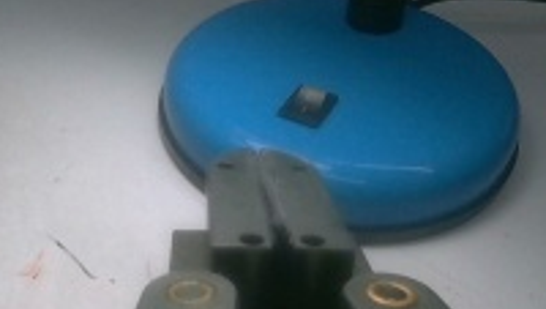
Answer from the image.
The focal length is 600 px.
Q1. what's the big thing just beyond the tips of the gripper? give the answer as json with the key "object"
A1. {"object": "round blue base with a dark stem"}

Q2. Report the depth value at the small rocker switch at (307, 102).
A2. 0.213 m

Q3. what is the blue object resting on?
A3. it's resting on a white surface.

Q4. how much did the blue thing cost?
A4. i can't tell what it cost from a photo.

